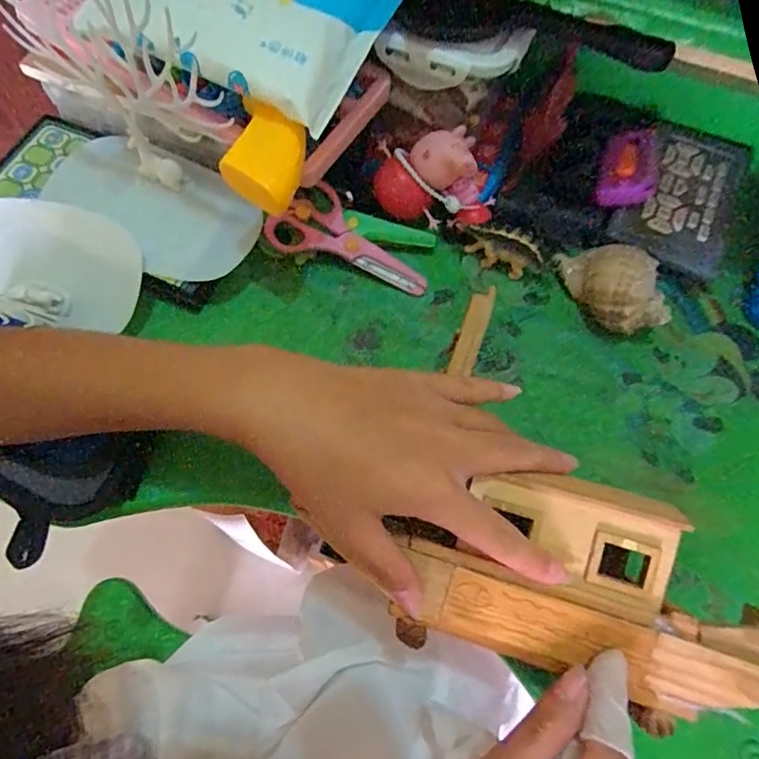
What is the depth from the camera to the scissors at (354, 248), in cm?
38.4
